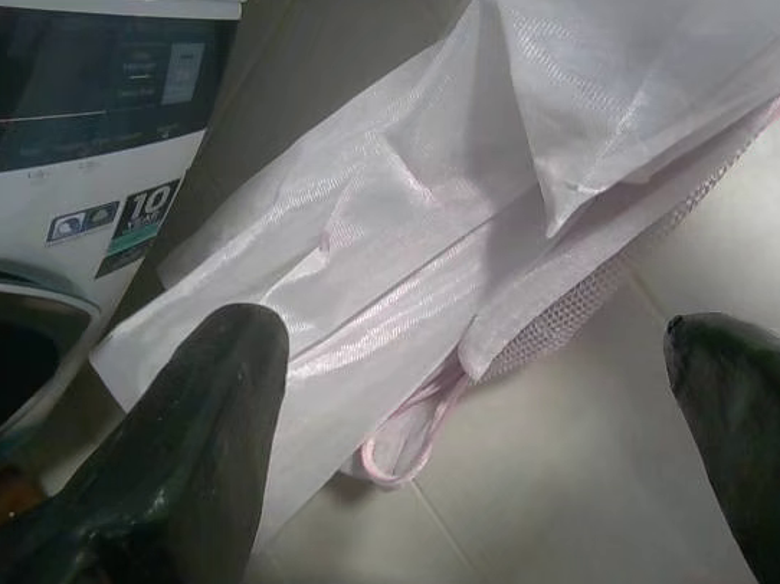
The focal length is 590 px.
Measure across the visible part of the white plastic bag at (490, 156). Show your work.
Physical span ~ 16.2 cm
Opposite edges: (406, 64), (593, 270)
Span in pixels = sqrt((593 - 406)**2 + (270 - 64)**2) = 278 px
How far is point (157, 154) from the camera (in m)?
0.375
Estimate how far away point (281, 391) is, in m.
0.096
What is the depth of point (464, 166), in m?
0.310
